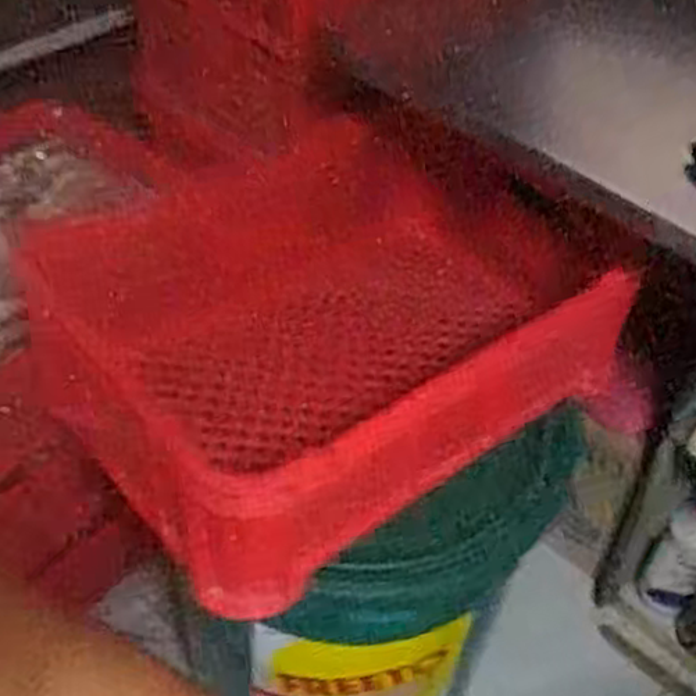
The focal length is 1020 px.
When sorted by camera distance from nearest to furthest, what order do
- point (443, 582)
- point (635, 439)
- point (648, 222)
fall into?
point (648, 222) → point (443, 582) → point (635, 439)

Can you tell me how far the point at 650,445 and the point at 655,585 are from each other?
23.3 cm

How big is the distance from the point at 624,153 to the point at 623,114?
59 millimetres

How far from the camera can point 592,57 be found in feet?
4.90

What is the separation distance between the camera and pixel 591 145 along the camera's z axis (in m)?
1.56

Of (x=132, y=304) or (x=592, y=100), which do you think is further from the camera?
(x=592, y=100)

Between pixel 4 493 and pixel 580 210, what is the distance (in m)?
0.59

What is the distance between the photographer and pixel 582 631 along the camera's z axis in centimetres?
144.5

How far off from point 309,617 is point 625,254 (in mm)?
430

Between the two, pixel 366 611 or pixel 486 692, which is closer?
pixel 366 611

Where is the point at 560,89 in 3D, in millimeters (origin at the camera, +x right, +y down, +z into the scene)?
(331, -402, 1561)

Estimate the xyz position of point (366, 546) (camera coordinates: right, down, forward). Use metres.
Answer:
(0.016, 0.174, 0.897)

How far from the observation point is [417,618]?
3.103ft

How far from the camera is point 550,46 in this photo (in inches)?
59.95

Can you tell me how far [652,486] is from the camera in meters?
1.31

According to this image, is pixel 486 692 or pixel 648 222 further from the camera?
pixel 486 692

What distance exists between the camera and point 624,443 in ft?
4.30

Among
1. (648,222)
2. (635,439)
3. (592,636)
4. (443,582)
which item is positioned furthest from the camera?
(592,636)

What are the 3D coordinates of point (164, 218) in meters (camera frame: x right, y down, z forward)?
(-0.165, -0.117, 0.923)

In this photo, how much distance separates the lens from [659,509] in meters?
1.36

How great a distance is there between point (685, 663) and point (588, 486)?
0.936 ft

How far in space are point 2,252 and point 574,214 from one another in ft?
2.22

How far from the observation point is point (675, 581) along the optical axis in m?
1.39
